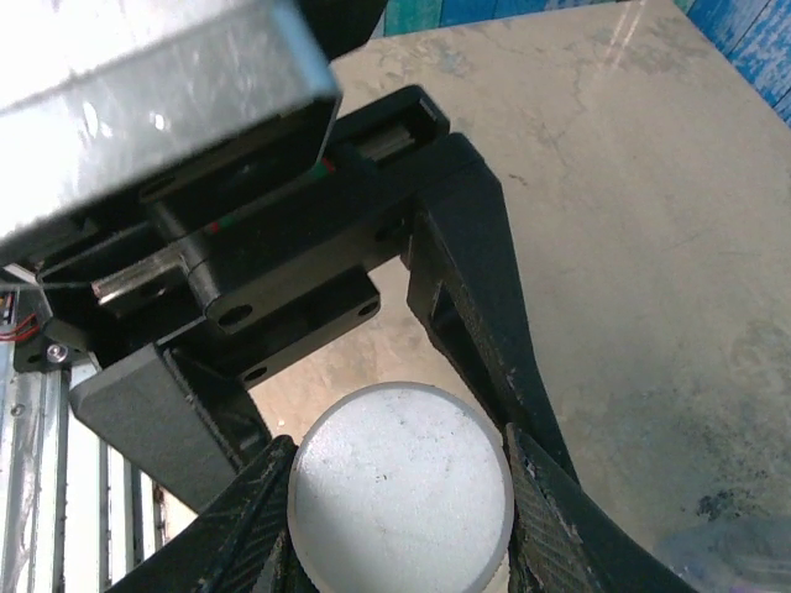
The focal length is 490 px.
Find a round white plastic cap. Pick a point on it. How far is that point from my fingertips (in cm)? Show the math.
Where the fingertips would meet: at (403, 458), depth ≈ 9.6 cm
Round white plastic cap: at (402, 493), depth ≈ 8.1 cm
Ahead = object depth - fingertip depth = 8.1 - 9.6 = -1.5 cm
Right of the fingertips ≈ 0.0 cm
Down from the fingertips ≈ 0.1 cm
Distance = sqrt(ahead^2 + right^2 + down^2) = sqrt((-1.5)^2 + 0.0^2 + 0.1^2) = 1.5 cm
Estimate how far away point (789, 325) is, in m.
0.429
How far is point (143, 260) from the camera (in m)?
0.107
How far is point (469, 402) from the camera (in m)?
0.387
